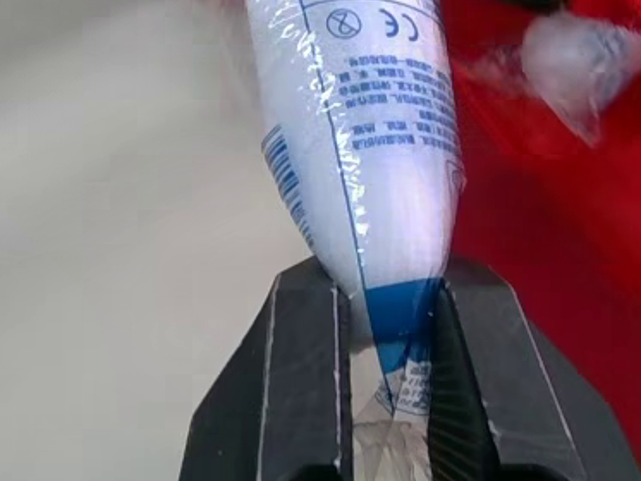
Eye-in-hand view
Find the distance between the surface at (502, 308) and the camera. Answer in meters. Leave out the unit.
0.075
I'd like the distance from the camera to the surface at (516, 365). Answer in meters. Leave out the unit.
0.067
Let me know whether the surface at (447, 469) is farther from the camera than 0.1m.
no
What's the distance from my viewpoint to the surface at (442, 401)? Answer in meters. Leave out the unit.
0.075
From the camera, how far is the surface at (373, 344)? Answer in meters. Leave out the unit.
0.081
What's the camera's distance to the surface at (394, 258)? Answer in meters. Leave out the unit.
0.083
